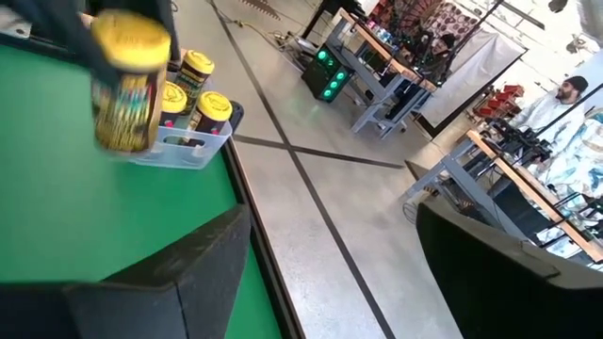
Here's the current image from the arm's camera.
Is the fingertip distance to the yellow-lidded jar at pixel 133,38 shorter than 450 millimetres? (yes/no) Yes.
